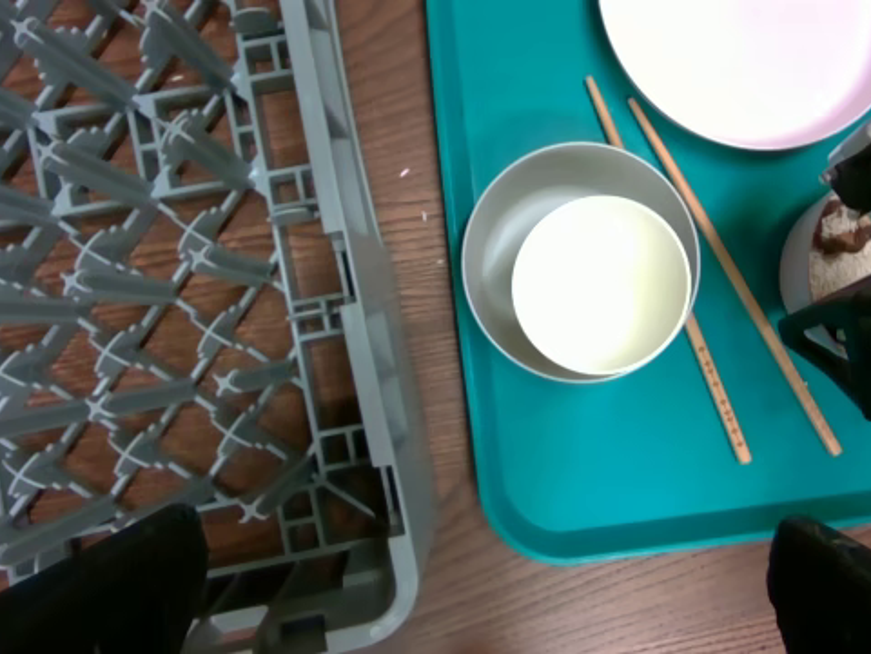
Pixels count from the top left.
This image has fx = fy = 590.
(1) Which horizontal and vertical shift centers the end effector on the white plate @ (764, 71)?
a: left 0.162 m, then down 0.057 m
b: right 0.162 m, then up 0.057 m
c: left 0.162 m, then up 0.057 m
d: right 0.162 m, then down 0.057 m
Solution: b: right 0.162 m, then up 0.057 m
(2) Distance from the end of the fingers to the white dish @ (603, 266), please.
a: 0.373 m
b: 0.084 m
c: 0.177 m
Solution: c: 0.177 m
(3) State the distance between the gripper fingertips and the teal tray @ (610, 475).
a: 0.503 m
b: 0.261 m
Solution: b: 0.261 m
(4) What side-to-side motion aligns the claw with the chopstick @ (703, 355)?
a: left 0.124 m
b: right 0.124 m
Solution: b: right 0.124 m
(5) Along the gripper's axis, how far is the chopstick @ (703, 355) ahead of the jaws?
a: 0.229 m
b: 0.460 m
c: 0.114 m
Solution: a: 0.229 m
(6) From the fingertips, how far forward (along the gripper axis) is the white plate @ (764, 71)?
a: 0.066 m
b: 0.304 m
c: 0.655 m
d: 0.141 m
Solution: b: 0.304 m
